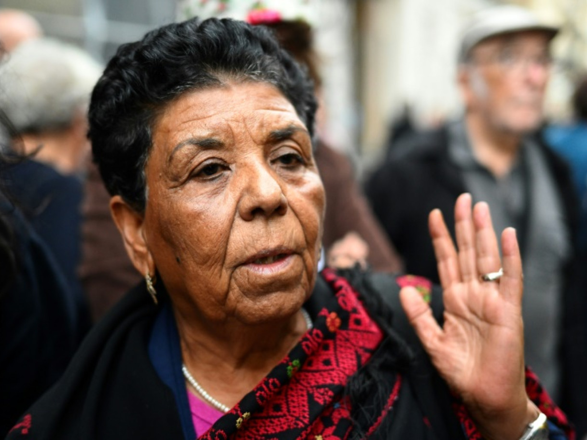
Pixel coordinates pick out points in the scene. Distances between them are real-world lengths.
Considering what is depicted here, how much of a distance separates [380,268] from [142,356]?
1.38 m

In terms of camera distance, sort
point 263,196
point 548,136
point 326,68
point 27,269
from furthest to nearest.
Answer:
1. point 548,136
2. point 326,68
3. point 27,269
4. point 263,196

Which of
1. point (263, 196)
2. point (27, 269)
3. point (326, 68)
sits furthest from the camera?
point (326, 68)

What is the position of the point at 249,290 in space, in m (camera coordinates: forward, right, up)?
(1.66, -0.12, -0.19)

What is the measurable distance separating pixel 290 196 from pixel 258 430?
25.2 inches

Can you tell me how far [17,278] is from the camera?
7.44 ft

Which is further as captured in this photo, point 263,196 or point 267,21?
point 267,21

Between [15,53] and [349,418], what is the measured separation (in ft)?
10.9

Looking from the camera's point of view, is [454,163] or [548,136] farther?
[548,136]

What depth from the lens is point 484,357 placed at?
1.72m

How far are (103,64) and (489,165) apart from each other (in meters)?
6.31

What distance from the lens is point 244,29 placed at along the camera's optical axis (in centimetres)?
185

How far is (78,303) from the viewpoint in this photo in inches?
108

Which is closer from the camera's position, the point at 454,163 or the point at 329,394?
the point at 329,394

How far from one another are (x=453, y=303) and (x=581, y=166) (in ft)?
12.6

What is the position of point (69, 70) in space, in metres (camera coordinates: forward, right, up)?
(3.73, -1.34, 0.89)

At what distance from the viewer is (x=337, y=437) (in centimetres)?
165

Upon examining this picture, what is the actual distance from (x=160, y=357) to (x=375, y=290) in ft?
2.33

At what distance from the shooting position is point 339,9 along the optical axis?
498 inches

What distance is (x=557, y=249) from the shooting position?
327cm

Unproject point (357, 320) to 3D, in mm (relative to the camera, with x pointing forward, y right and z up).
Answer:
(1872, 193, -302)

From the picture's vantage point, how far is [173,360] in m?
1.94

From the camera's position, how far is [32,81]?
3636 millimetres
